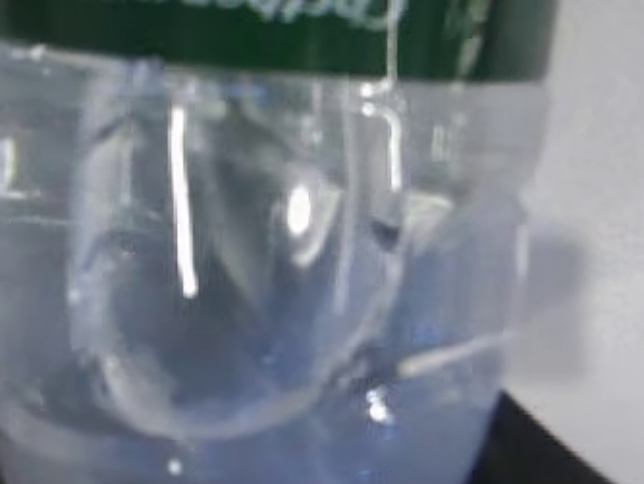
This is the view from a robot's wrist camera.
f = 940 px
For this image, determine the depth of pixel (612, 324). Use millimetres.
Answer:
Approx. 134 millimetres.
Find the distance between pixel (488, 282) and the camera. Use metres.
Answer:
Approx. 0.131 metres.
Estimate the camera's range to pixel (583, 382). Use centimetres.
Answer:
Approx. 13.4 centimetres.
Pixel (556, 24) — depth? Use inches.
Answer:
Approx. 4.9 inches.
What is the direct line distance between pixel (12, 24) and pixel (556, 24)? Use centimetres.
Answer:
Approx. 7.0 centimetres.
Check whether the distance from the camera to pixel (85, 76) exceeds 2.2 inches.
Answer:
Yes.
